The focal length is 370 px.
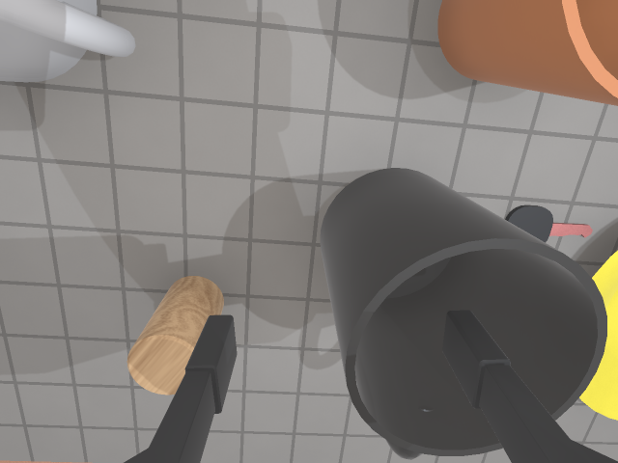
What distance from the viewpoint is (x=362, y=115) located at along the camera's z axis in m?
0.188

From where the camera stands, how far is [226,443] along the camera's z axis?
0.854 feet

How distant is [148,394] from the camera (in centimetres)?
24.2

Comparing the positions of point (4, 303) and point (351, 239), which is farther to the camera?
point (4, 303)

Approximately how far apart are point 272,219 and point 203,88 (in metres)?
0.075

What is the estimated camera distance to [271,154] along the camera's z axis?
193 millimetres

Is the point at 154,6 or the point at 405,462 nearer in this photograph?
the point at 154,6

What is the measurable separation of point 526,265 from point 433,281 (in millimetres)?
78

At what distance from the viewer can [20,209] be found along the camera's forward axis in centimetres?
19.7

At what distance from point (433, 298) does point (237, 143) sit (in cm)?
13.6

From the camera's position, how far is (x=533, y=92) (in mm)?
188

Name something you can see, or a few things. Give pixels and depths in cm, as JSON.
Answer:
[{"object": "key", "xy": [544, 223], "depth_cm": 21.0}, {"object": "cylinder", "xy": [173, 334], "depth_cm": 16.2}, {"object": "mug", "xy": [409, 324], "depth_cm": 19.5}]

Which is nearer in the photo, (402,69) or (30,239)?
(402,69)

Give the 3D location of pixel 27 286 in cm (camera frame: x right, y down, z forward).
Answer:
(-16.2, 3.2, 21.2)

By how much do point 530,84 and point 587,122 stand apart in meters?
0.100

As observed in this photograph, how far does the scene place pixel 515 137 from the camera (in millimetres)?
195

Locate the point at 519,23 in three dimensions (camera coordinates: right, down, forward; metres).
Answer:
(0.059, -0.058, 0.103)

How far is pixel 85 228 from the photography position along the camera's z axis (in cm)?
20.2
